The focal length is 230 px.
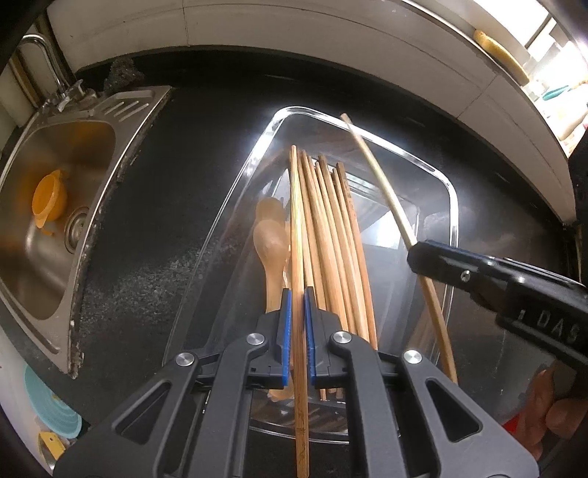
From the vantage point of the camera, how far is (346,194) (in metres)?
0.211

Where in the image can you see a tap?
[51,62]

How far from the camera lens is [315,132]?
206 millimetres

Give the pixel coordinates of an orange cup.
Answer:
(50, 200)

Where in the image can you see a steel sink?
[92, 154]

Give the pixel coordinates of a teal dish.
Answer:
[48,401]

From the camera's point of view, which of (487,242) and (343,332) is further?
(487,242)

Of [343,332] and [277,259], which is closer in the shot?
[343,332]

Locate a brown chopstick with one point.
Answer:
(296, 206)

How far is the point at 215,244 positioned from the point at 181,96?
0.776ft

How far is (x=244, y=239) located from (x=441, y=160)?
0.297m

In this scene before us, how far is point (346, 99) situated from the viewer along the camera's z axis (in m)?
0.269

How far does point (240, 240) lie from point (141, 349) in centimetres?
13.9

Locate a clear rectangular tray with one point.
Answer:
[453, 199]

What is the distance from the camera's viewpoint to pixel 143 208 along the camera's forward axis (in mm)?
187

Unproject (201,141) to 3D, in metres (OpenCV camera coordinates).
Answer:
(-0.100, -0.106, 0.216)

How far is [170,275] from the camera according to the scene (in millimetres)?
175

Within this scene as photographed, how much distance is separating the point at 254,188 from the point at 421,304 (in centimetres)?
19.5

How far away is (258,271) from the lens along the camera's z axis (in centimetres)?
18.6

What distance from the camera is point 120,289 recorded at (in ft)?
0.531

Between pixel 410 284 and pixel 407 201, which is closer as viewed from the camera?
pixel 410 284

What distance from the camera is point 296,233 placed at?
15.2cm

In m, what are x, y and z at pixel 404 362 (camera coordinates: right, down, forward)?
(0.038, 0.042, 0.062)
